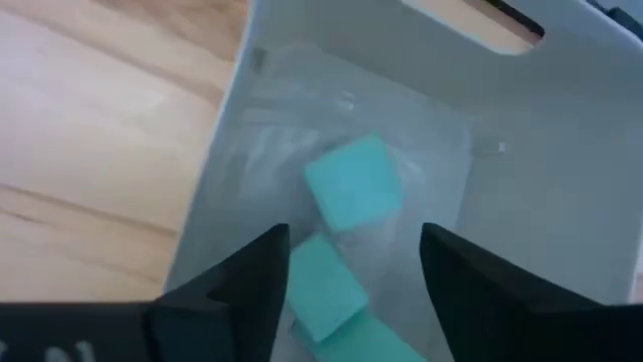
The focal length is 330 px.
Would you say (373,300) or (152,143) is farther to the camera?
(373,300)

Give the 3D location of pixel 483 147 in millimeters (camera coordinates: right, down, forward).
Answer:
(88, -20, 183)

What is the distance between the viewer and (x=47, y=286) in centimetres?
12.9

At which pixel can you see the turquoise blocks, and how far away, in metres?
(349, 186), 0.138 metres

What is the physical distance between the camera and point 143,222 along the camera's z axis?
0.458 ft

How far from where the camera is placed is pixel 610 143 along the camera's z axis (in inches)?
5.39

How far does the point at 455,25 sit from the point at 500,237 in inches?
4.73

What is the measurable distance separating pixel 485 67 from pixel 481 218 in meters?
0.077

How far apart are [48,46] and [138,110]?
0.039 meters

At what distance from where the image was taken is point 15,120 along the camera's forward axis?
4.96 inches

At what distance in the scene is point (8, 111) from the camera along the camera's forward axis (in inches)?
4.94

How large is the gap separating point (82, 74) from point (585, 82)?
0.212 meters

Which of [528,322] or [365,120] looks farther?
[365,120]

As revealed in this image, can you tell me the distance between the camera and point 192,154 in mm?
145

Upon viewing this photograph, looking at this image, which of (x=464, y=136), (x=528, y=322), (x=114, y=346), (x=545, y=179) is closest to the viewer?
(x=114, y=346)

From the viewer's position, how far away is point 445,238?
0.091 metres

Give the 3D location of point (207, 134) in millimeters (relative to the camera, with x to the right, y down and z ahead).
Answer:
(-53, -22, 147)

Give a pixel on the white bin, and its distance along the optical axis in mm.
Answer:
(548,162), 155 mm

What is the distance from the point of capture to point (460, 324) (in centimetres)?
8.1
